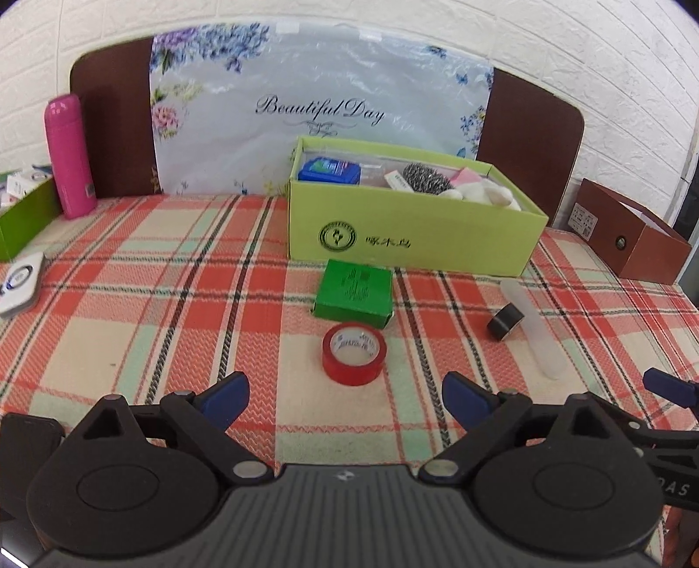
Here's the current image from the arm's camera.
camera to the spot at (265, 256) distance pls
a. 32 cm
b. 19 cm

a.

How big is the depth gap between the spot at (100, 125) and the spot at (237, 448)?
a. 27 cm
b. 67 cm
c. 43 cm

a.

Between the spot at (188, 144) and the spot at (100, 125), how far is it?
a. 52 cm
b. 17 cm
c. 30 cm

b.

